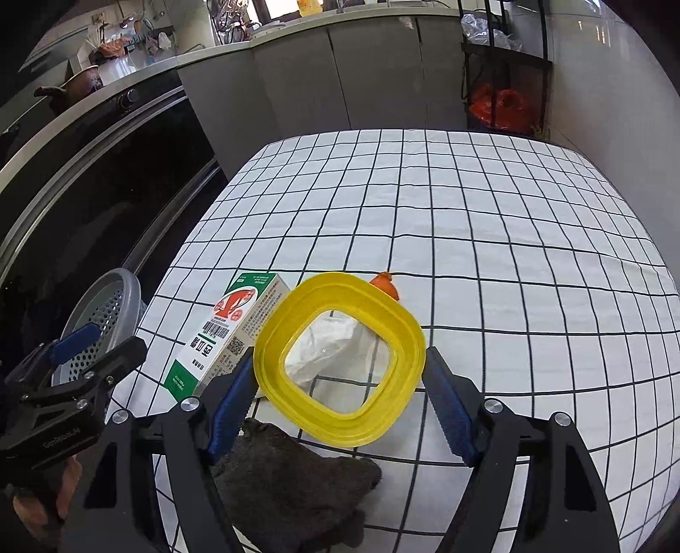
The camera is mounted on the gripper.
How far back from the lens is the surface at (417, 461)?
5.0 inches
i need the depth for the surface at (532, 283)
7.1 inches
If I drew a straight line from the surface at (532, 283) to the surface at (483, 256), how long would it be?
2.0 inches
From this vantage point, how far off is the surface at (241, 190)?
14.9 inches
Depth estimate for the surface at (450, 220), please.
9.5 inches
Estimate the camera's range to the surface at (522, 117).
20.3 inches
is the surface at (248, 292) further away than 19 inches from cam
No
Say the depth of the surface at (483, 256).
8.2 inches
